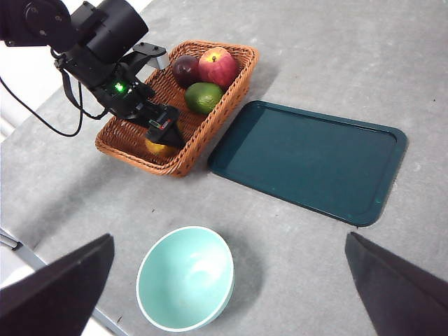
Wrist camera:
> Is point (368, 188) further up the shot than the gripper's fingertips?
yes
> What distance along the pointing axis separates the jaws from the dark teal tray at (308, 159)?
about 33.7 cm
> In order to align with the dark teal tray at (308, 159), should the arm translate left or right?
right
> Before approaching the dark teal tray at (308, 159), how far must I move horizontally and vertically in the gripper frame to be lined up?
right: 11.7 cm; down: 8.7 cm
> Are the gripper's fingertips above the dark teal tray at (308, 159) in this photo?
no
